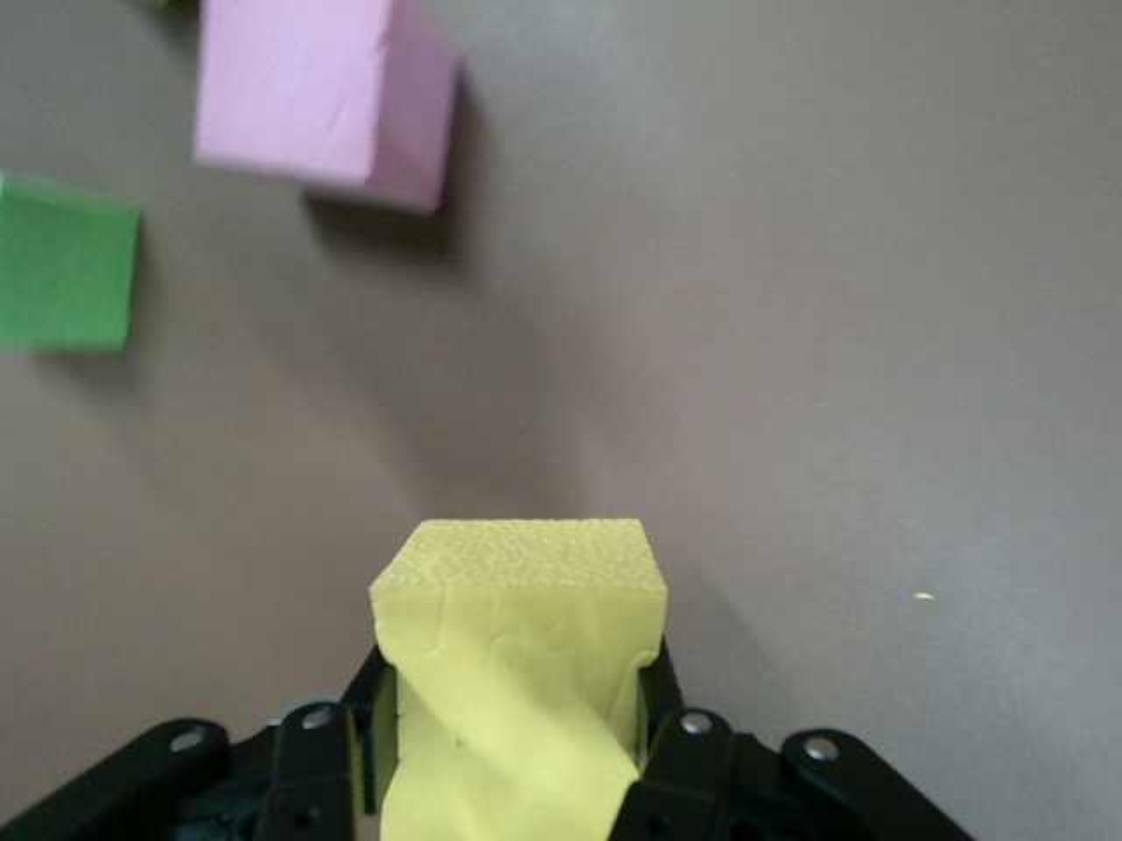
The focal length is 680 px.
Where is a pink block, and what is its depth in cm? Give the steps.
Position in the image: (328, 95)
Edges: (201, 77), (451, 110)
Span in pixels = √((451 - 201)² + (110 - 77)²) = 252 px
Physical span ≈ 8.4 cm
Depth = focal length · physical span / span in pixels = 680 · 8.4 / 252 = 22.7 cm
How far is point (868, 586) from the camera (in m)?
0.26
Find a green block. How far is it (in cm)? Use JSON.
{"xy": [67, 240], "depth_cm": 26.6}
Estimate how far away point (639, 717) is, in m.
0.14
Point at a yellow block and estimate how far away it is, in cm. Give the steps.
Position in the image: (519, 626)
Edges: (398, 680), (637, 680)
Span in pixels = 637 - 398 = 239 px
Physical span ≈ 4.8 cm
Depth = focal length · physical span / span in pixels = 680 · 4.8 / 239 = 13.7 cm
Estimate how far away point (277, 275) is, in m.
0.29
